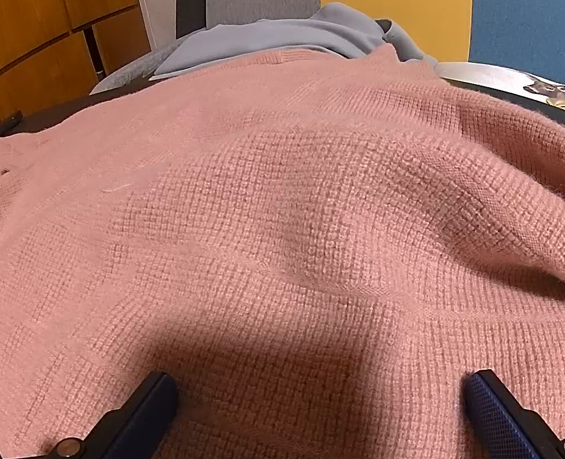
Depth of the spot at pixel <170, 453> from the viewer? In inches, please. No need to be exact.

4 in.

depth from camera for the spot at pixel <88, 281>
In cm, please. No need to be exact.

15 cm.

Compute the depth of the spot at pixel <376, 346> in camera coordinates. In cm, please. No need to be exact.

11 cm.

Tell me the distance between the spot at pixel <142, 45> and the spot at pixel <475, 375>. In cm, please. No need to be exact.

156 cm.

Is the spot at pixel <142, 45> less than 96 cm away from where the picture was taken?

No.

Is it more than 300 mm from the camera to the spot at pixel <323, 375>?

No.

